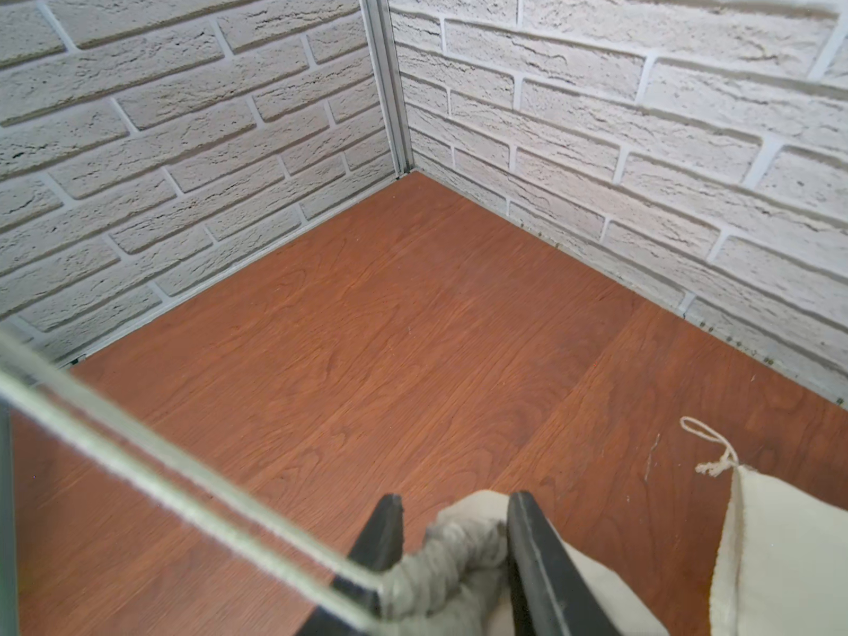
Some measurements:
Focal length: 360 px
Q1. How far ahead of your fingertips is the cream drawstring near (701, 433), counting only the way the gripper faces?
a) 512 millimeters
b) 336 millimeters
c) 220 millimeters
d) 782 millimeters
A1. c)

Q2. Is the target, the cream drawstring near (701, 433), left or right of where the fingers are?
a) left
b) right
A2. b)

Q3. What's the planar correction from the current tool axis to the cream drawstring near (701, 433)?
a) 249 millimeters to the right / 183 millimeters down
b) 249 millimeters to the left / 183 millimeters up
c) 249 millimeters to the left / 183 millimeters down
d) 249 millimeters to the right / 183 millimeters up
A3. a)

